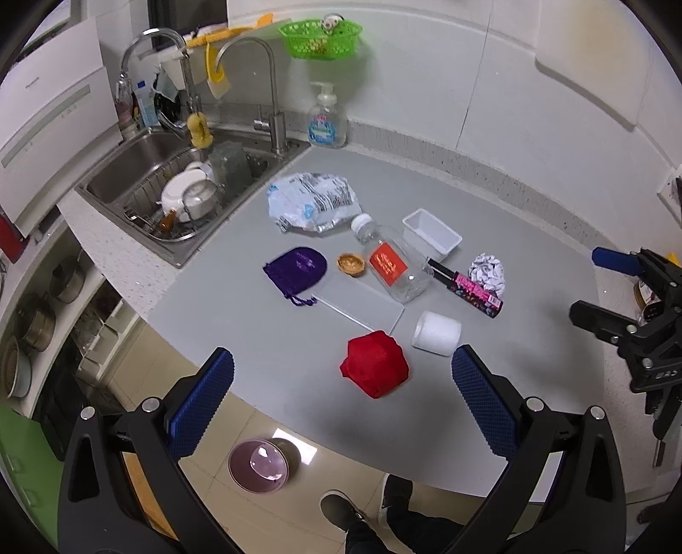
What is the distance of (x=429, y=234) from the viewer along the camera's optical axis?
0.392 m

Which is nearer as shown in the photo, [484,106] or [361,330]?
[361,330]

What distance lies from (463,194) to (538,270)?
0.211 meters

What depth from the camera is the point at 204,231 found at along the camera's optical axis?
0.378 meters

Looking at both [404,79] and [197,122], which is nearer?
[404,79]

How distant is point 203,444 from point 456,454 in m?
1.075

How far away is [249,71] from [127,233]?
494 mm

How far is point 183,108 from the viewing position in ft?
2.151

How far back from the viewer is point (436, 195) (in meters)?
0.459

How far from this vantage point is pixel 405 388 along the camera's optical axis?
0.266 m

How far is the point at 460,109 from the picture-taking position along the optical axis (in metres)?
0.390

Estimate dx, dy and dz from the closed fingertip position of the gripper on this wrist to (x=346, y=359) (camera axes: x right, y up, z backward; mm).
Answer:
(6, -47, -118)

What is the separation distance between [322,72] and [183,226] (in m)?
0.448

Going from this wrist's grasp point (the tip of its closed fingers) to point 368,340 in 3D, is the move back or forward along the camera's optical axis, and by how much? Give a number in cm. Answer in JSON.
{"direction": "forward", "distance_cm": 12.0}

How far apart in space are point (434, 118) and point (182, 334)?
1.883 ft

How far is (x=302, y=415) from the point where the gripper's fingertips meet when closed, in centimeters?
16.6

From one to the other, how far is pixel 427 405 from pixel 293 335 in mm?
174

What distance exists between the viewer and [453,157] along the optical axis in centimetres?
46.8

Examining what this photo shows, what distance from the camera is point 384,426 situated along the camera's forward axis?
24.2cm

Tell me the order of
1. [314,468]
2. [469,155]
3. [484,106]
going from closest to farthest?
[484,106]
[469,155]
[314,468]

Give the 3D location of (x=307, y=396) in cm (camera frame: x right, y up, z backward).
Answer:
(-3.5, -12.9, -25.9)

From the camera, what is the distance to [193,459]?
78.3 centimetres

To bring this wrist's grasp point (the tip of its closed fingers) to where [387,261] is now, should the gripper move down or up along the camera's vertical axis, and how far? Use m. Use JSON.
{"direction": "up", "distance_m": 0.052}

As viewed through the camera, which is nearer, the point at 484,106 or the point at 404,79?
the point at 484,106

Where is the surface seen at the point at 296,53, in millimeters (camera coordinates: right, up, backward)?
(-83, 413, -350)

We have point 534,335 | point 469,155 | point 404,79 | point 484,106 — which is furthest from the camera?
point 469,155

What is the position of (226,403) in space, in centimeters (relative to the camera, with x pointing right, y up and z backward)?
(-49.2, -54.7, -95.5)
